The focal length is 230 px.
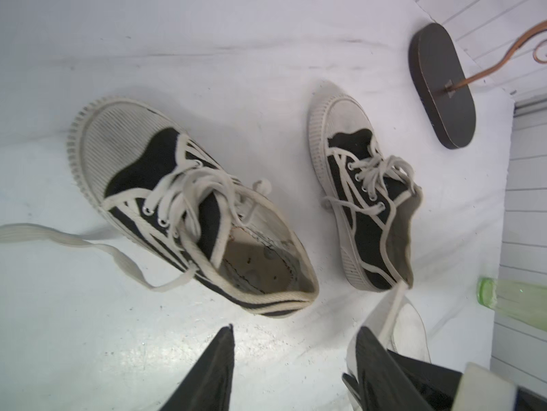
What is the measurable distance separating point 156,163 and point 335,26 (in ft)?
0.959

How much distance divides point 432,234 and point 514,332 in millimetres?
368

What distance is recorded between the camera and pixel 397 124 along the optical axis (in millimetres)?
365

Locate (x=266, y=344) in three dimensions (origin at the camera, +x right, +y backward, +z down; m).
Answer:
(-0.007, -0.278, 0.156)

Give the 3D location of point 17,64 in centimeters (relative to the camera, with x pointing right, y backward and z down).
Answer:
(-18.9, -18.2, -9.8)

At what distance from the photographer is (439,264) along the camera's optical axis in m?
0.432

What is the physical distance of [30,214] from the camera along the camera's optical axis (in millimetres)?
187

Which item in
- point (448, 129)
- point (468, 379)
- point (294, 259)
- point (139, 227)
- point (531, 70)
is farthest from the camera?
point (531, 70)

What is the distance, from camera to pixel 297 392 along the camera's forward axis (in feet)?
0.978

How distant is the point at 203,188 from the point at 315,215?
183mm

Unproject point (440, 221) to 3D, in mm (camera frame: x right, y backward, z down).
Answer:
(325, -430, 29)

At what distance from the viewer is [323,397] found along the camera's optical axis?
1.041ft

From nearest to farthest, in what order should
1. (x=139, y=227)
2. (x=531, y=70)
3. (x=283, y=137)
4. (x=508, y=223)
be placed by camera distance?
(x=139, y=227), (x=283, y=137), (x=531, y=70), (x=508, y=223)

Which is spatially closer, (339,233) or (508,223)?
(339,233)

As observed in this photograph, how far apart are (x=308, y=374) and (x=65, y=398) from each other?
25.1cm

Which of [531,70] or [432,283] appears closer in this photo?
[432,283]

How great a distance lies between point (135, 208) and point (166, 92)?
117mm

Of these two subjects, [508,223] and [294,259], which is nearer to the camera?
[294,259]

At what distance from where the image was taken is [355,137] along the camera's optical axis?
275 millimetres

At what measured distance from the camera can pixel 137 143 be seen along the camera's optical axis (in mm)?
179

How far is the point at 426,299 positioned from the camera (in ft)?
1.367

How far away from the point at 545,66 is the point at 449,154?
1.026 ft

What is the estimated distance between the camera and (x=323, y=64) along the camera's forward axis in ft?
0.979
